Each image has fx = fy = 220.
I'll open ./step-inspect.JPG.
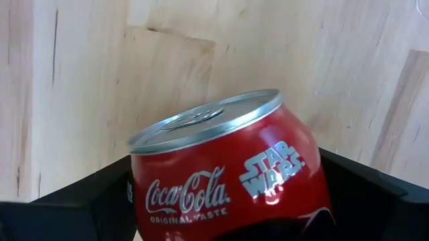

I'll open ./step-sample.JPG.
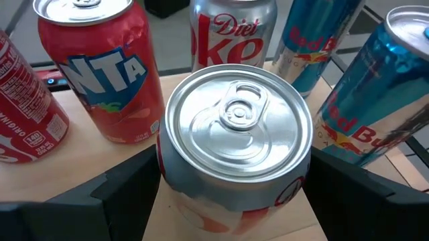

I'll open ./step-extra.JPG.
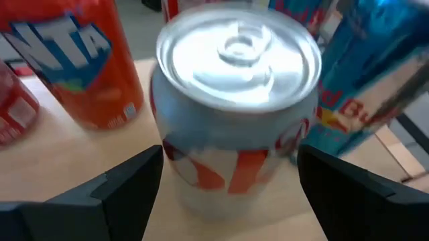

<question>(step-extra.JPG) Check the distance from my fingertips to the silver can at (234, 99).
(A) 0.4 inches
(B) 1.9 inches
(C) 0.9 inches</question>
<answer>B</answer>
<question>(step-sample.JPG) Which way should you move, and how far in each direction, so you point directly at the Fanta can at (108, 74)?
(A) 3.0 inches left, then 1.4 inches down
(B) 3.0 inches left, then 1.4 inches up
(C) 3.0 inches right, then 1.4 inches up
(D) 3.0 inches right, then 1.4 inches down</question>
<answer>B</answer>
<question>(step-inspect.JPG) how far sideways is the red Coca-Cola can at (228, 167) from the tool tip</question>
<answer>0.3 inches left</answer>
